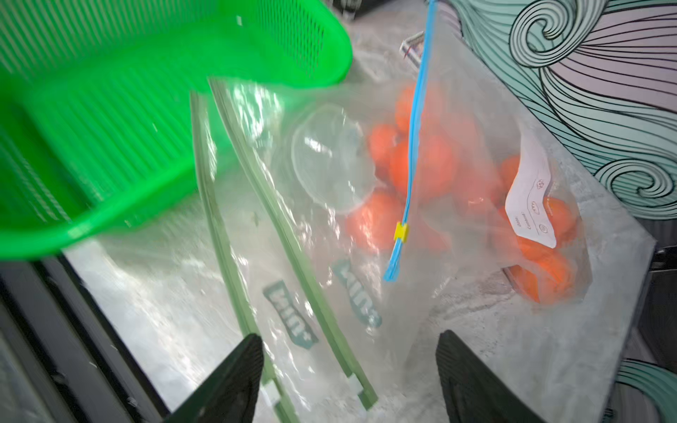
(1) State which side of the image the white label located at [525, 210] should be moved toward to align with the gripper.
Solution: left
(2) Which sideways direction should the gripper take to line up with the green perforated basket located at [104, 65]?
Solution: left
(3) With the green perforated basket located at [104, 65] as the fixed target, is the white label located at [525, 210] moved down or up in the image?
Solution: up
